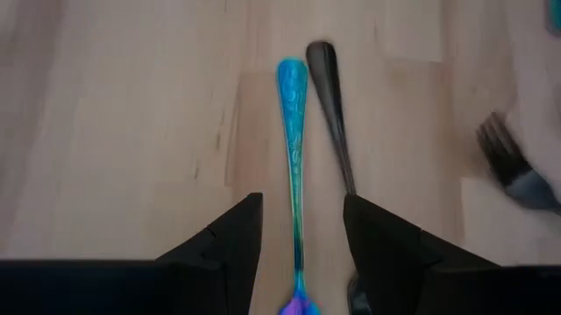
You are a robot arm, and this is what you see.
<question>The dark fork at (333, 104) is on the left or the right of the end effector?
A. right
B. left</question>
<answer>A.</answer>
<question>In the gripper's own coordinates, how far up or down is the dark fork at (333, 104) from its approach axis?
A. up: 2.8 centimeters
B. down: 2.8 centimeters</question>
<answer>A.</answer>
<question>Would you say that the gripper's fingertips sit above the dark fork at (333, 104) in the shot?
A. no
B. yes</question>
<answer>A.</answer>
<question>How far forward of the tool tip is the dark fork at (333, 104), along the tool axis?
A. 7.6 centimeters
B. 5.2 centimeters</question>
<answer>A.</answer>
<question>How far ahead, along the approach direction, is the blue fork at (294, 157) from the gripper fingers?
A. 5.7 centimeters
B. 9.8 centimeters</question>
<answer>A.</answer>
